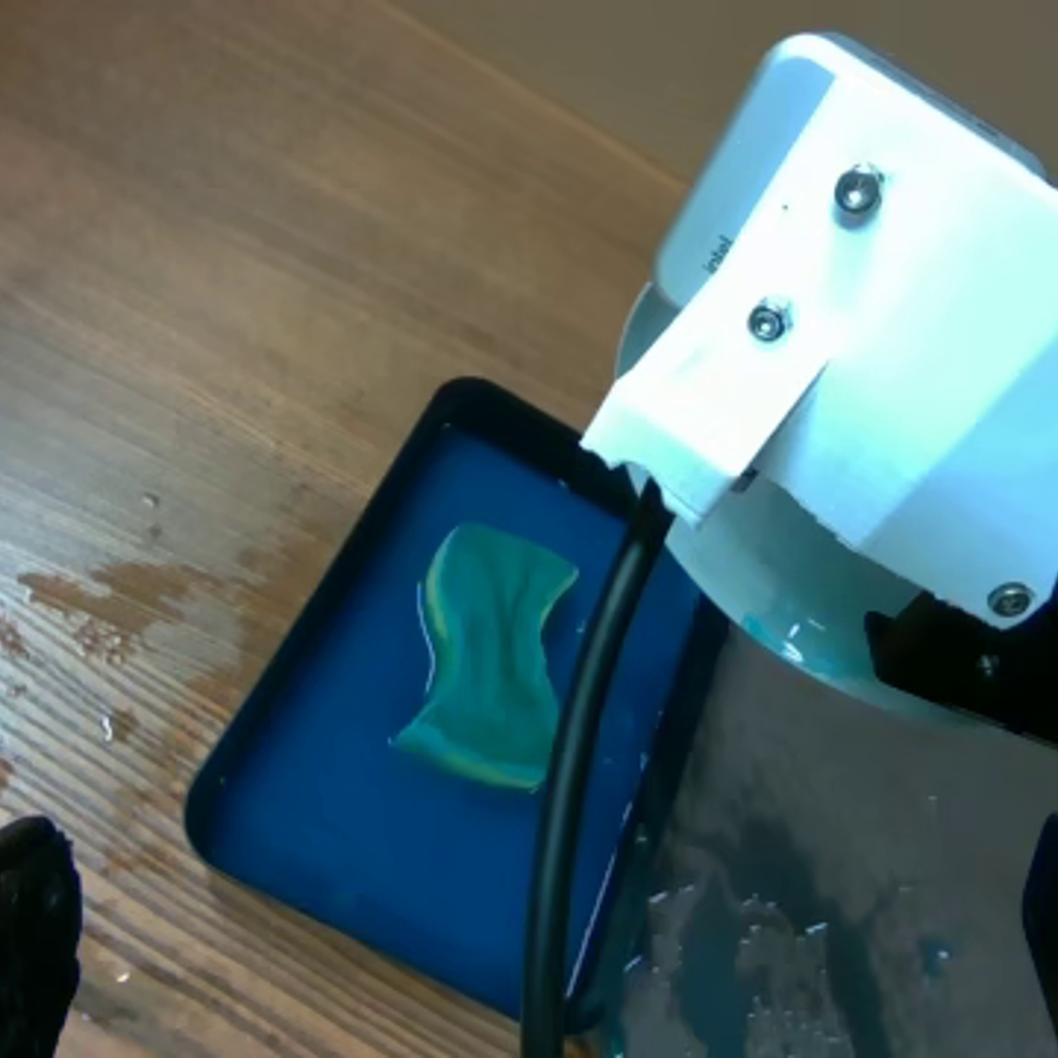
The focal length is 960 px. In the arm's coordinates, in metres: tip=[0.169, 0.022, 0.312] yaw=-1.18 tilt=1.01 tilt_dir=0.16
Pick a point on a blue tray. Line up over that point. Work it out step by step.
Blue tray: pixel (371, 839)
Going straight down, the gripper lands at: (249, 1013)
Offset right in the picture: about 0.040 m
Offset up in the picture: about 0.068 m
Picture right, in the arm's axes = (cos(yaw), sin(yaw)) = (cos(-1.18), sin(-1.18)) = (0.381, -0.925)
Picture up, in the arm's axes = (-sin(yaw), cos(yaw)) = (0.925, 0.381)
Move = offset right * picture right + offset up * picture up = 0.040 * (0.381, -0.925) + 0.068 * (0.925, 0.381) = (0.078, -0.011) m
Goal = tip + move = (0.169, 0.022) + (0.078, -0.011) = (0.247, 0.011) m
Distance to move = sqrt(0.078^2 + (-0.011)^2) = 0.079 m
Lined up to begin with (within 0.02 m)? 0.079 >= 0.02, so no
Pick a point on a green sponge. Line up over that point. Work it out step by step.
Green sponge: pixel (483, 724)
Going straight down, the gripper lands at: (249, 1013)
Offset right in the picture: about 0.079 m
Offset up in the picture: about 0.115 m
Picture right, in the arm's axes = (cos(yaw), sin(yaw)) = (cos(-1.18), sin(-1.18)) = (0.381, -0.925)
Picture up, in the arm's axes = (-sin(yaw), cos(yaw)) = (0.925, 0.381)
Move = offset right * picture right + offset up * picture up = 0.079 * (0.381, -0.925) + 0.115 * (0.925, 0.381) = (0.136, -0.029) m
Goal = tip + move = (0.169, 0.022) + (0.136, -0.029) = (0.305, -0.007) m
Distance to move = sqrt(0.136^2 + (-0.029)^2) = 0.139 m
Lined up to begin with (within 0.02 m)? 0.139 >= 0.02, so no
